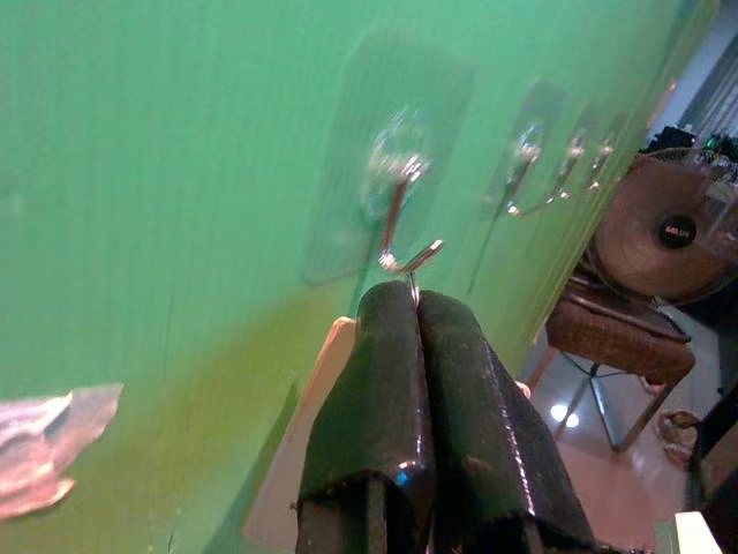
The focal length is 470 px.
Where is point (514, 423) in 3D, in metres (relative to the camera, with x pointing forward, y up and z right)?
(0.062, -0.019, 0.019)

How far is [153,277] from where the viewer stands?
7.5 centimetres

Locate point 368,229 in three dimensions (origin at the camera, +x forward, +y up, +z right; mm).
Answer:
(118, 12, -1)

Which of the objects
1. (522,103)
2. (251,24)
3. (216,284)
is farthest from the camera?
(522,103)

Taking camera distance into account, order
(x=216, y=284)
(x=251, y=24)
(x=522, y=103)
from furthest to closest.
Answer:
(x=522, y=103)
(x=216, y=284)
(x=251, y=24)

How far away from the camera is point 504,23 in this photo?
0.123 meters

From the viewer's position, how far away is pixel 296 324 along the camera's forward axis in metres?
0.112

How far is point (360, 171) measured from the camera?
0.343 feet

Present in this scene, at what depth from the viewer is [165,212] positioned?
0.229 feet

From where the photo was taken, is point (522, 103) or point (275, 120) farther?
point (522, 103)

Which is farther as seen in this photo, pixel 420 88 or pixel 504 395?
pixel 420 88

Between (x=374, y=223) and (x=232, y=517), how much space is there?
87 millimetres

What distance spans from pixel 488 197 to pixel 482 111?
4.9 centimetres

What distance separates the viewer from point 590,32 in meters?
0.186

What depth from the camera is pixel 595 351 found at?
127.8cm

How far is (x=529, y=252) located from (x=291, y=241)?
228 mm

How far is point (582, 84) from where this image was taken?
0.211 meters

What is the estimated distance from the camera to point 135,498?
9.6 cm

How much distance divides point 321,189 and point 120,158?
43mm

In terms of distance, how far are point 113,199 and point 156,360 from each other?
0.033 m

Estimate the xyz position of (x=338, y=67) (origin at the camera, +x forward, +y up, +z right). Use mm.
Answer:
(84, 38, -6)

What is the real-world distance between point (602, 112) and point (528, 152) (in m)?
0.109

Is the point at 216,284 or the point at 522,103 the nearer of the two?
the point at 216,284
